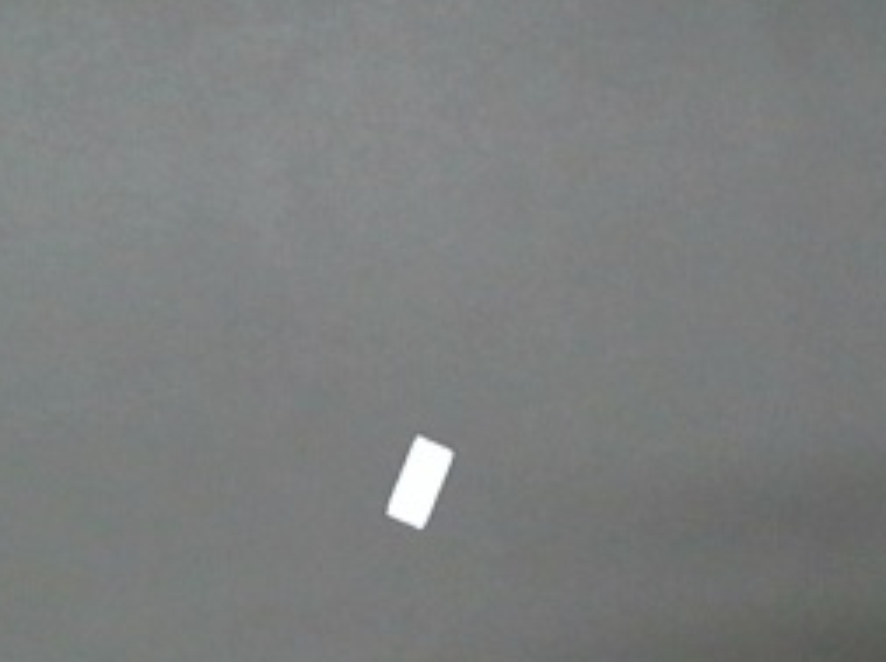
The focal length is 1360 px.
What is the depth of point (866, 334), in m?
0.549
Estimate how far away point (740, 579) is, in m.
0.565
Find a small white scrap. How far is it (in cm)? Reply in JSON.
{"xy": [421, 481], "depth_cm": 56.3}
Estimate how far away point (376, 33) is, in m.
0.544
